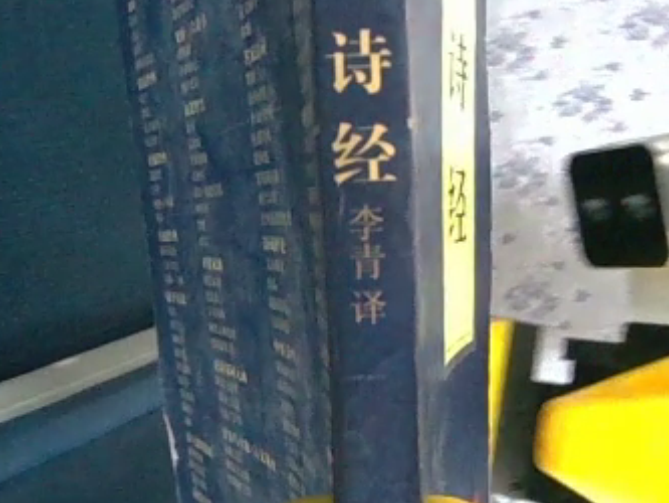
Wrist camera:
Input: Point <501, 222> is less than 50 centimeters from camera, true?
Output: no
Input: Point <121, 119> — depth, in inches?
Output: roughly 9.2 inches
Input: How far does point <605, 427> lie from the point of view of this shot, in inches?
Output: roughly 6.8 inches
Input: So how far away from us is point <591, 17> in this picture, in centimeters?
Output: roughly 68.2 centimeters
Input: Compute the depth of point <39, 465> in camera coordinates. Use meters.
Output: roughly 0.202 meters
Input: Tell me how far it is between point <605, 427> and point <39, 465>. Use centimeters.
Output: roughly 13.9 centimeters
